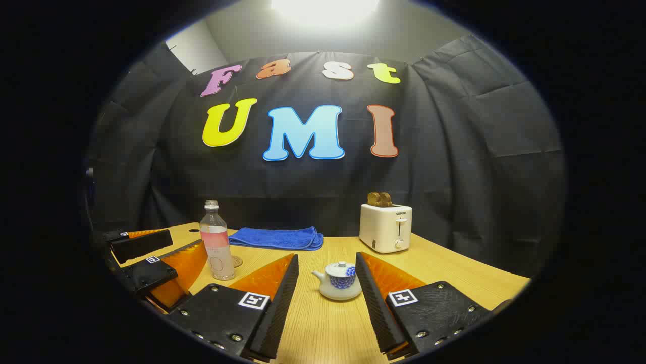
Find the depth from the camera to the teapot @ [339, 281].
Relative to the camera, the teapot @ [339, 281] sits at a depth of 21.5 centimetres.
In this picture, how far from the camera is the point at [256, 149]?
The point at [256, 149] has a depth from the camera of 65.4 centimetres.
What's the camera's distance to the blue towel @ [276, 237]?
The blue towel @ [276, 237] sits 55.2 centimetres from the camera.
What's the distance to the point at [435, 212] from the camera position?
The estimated depth of the point at [435, 212] from the camera is 61.5 centimetres.
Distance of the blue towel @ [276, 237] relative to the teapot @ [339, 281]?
The straight-line distance between the teapot @ [339, 281] and the blue towel @ [276, 237] is 39.3 centimetres.
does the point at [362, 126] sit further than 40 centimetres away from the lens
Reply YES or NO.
YES
